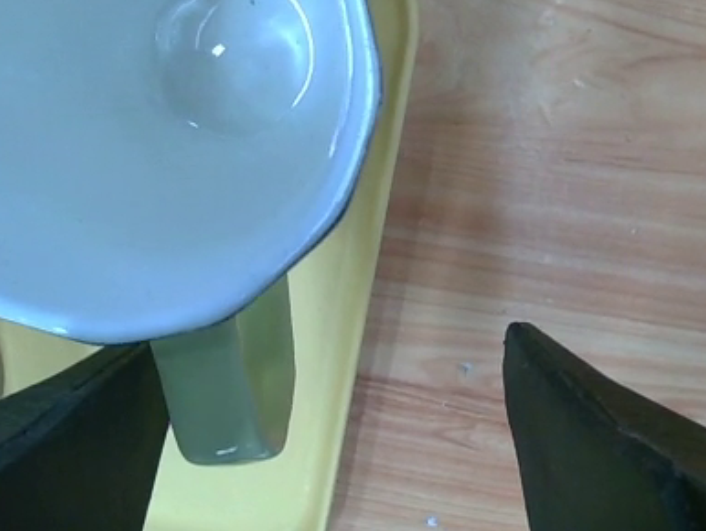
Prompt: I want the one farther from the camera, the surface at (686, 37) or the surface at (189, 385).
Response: The surface at (686, 37)

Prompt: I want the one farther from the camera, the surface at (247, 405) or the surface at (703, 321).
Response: The surface at (703, 321)

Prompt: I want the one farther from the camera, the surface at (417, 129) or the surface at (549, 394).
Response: The surface at (417, 129)

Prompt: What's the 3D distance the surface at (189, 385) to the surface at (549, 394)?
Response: 2.3 inches

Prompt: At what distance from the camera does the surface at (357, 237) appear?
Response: 8.4 inches

